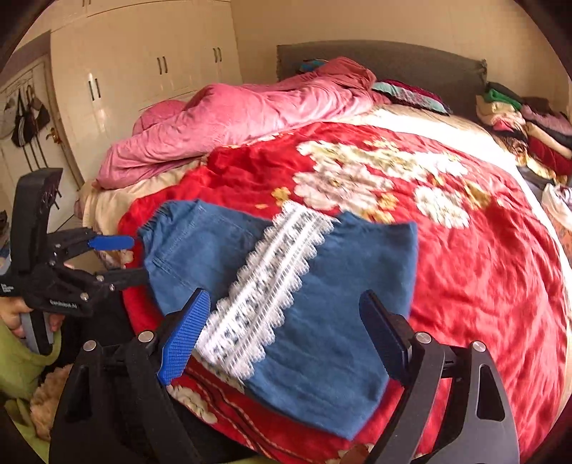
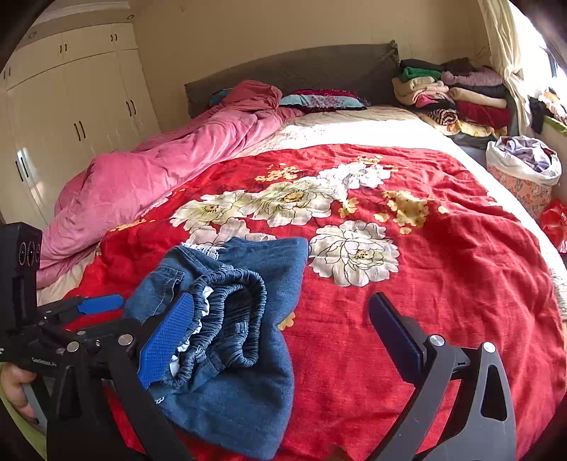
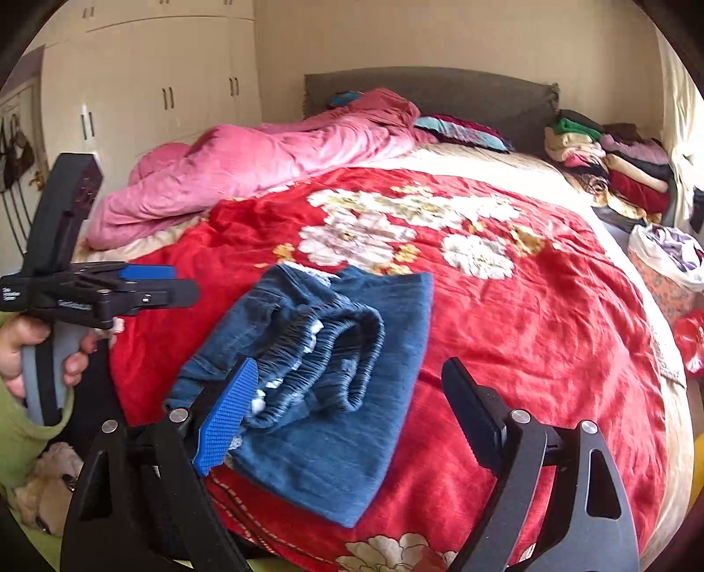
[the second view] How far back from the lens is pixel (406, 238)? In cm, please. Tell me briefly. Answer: Looks like 24.6cm.
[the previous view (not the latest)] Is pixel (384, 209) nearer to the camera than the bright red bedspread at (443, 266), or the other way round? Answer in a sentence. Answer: Pretty sure it's the bright red bedspread at (443, 266).
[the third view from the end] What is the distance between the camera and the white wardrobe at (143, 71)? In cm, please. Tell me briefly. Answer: Approximately 141.9cm.
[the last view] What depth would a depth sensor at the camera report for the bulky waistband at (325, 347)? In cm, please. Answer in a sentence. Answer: It's roughly 19.1cm from the lens.
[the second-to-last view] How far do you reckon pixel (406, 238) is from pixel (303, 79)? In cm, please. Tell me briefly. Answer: approx 190.3cm
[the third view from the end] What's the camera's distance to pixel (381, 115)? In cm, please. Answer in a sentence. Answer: Its depth is about 86.7cm.
